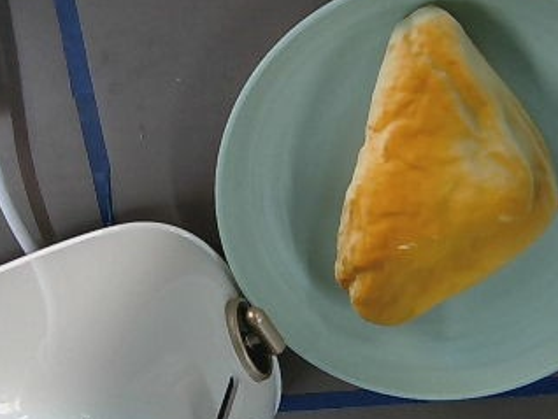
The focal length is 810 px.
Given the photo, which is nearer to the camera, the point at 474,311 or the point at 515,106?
the point at 515,106

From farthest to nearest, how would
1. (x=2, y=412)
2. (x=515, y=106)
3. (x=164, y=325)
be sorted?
(x=515, y=106), (x=164, y=325), (x=2, y=412)

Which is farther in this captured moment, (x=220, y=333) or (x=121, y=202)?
(x=121, y=202)

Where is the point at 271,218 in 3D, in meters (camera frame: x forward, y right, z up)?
(0.386, -0.004, -0.004)

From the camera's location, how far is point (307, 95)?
0.365m

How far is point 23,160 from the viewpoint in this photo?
400 millimetres

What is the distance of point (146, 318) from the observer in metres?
0.319

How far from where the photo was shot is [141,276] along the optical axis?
344mm

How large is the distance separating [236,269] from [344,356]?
7.1 cm

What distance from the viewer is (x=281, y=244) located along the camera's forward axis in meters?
0.391

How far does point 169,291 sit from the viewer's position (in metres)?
0.342

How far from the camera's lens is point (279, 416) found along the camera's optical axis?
436 mm

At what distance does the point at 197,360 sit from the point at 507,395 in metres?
0.182

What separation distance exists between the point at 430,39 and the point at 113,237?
172 mm

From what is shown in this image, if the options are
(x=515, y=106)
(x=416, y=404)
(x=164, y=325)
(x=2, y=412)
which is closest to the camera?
(x=2, y=412)

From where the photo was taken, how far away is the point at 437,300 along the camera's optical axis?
14.60 inches

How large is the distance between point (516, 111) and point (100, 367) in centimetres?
19.7

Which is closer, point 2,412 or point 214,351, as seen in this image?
point 2,412

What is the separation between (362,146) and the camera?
37.4 cm

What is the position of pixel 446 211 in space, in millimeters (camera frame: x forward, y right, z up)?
(332, 68, -1)

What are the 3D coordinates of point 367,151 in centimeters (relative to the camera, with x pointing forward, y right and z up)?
(34.4, 3.8, 2.5)

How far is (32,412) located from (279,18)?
19.8 centimetres

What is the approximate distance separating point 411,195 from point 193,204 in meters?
0.117
